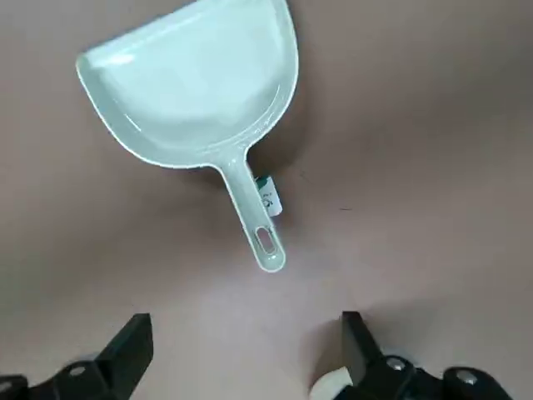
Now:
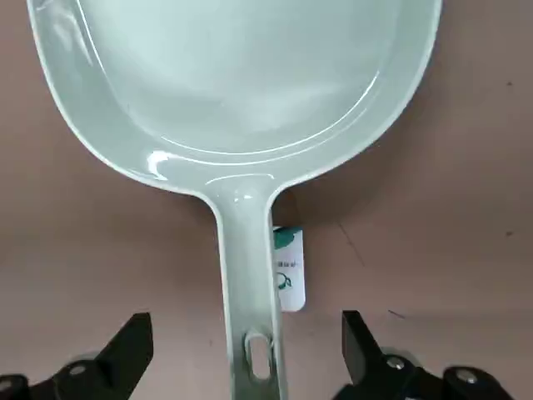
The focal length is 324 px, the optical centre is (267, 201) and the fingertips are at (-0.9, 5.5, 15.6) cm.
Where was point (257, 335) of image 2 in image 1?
[260, 227]
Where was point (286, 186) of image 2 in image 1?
[251, 145]
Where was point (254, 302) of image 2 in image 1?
[255, 215]
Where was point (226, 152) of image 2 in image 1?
[215, 144]
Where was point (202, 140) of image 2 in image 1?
[200, 140]
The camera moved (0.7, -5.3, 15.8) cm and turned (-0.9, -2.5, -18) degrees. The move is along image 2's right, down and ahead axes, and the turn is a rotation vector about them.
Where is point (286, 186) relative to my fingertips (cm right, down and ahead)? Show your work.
In image 1: (251, 145)
Lens distortion: small
With the camera's turn undone = (251, 145) rotated by (0.9, 2.5, 18) degrees = (284, 140)
Parallax in y = 140 - 186 = -46 px
Pixels from centre = 140 - 201 = -61 px
Depth = (focal length * move down - pixels from centre * move ahead) / parallax = (324 * (-5.3) - (-61) * 15.8) / (-46) = (-1717.2 - (-963.8)) / (-46) = -753.4 / (-46) = 16.4 cm
Right of the camera = (x - centre x) * depth / focal length = (286 - 267) * 16.4 / 324 = 1.0 cm
Down from the camera = (y - centre y) * depth / focal length = (186 - 201) * 16.4 / 324 = -0.8 cm
Offset = (right, down, depth) - fingertips = (1.0, -0.8, 16.4) - (-0.9, 5.5, 15.6) = (1.9, -6.3, 0.8) cm
Between the fingers? no
